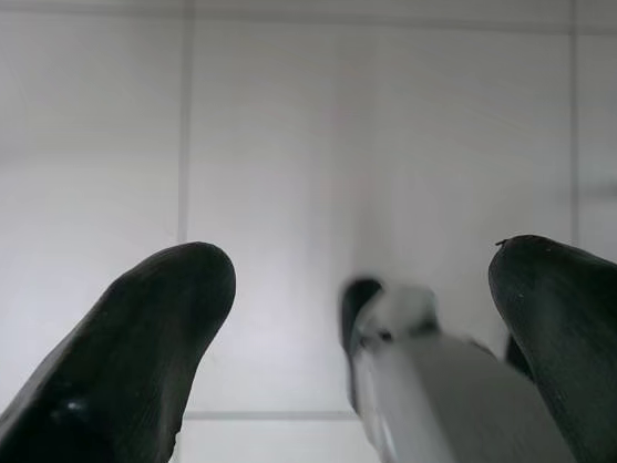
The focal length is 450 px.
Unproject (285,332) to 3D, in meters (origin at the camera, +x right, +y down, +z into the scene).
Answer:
(-0.030, 0.136, 0.611)

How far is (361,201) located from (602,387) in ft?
1.846

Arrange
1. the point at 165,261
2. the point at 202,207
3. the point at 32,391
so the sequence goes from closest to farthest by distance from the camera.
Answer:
the point at 32,391, the point at 165,261, the point at 202,207

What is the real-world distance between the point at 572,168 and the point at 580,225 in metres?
0.084

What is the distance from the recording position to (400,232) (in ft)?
2.049

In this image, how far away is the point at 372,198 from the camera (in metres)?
0.625

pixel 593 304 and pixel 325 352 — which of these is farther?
pixel 325 352

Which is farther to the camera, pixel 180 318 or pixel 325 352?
pixel 325 352

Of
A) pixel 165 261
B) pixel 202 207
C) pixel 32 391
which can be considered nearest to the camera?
pixel 32 391

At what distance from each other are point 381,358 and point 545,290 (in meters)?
0.192

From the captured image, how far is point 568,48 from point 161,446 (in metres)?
0.801

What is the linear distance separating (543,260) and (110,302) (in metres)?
0.077

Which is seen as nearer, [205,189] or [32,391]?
[32,391]

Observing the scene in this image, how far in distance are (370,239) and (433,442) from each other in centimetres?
47.0

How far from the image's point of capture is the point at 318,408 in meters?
0.614

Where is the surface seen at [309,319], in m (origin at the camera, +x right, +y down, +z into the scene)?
(0.002, 0.118, 0.612)

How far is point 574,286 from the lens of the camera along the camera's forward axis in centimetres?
7.4

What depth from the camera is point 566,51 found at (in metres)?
0.674

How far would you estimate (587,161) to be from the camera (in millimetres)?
654

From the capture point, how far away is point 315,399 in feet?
2.012

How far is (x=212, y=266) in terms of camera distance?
0.094m

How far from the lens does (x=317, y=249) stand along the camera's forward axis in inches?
24.27

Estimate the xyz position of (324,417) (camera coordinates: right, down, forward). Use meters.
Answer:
(0.022, 0.253, 0.618)
